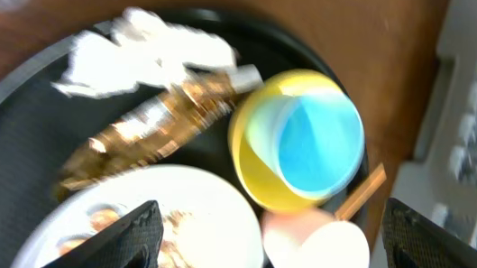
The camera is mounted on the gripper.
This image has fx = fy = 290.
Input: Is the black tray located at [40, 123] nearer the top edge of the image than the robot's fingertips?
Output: Yes.
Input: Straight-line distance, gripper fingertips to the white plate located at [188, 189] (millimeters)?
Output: The fingertips are 172 millimetres from the white plate located at [188, 189].
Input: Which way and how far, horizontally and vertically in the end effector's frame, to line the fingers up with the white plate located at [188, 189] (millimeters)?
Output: In the end effector's frame, pointing the fingers straight at the white plate located at [188, 189] calls for a shift of 72 millimetres left and 96 millimetres down.
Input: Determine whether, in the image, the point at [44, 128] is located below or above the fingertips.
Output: The point at [44, 128] appears above the fingertips in the image.
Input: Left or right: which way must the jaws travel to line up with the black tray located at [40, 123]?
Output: My answer: left.
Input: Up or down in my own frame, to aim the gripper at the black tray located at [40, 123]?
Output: In the end effector's frame, pointing straight at the black tray located at [40, 123] requires the gripper to move down.
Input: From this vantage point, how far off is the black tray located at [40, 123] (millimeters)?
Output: It's roughly 202 millimetres from the lens.
